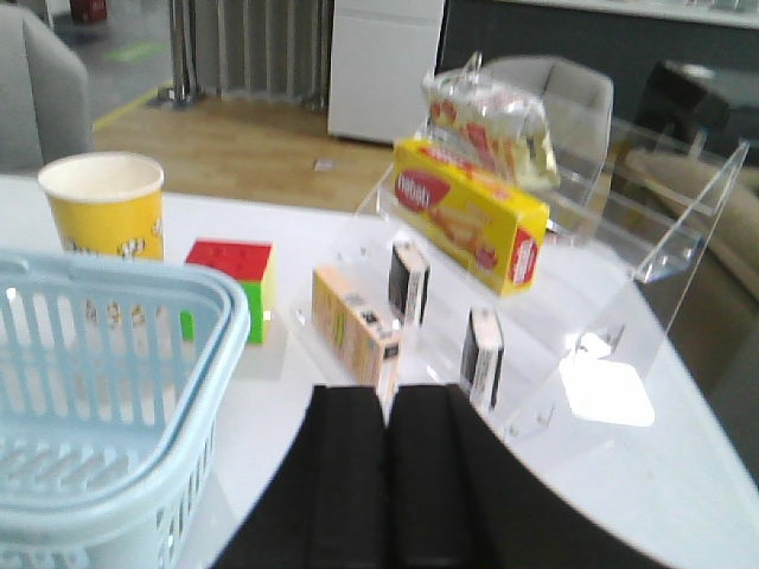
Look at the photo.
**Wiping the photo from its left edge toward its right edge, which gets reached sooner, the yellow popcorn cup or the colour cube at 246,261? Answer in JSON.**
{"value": "the yellow popcorn cup"}

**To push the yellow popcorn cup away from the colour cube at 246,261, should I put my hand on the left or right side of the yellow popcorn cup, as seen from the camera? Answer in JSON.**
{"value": "right"}

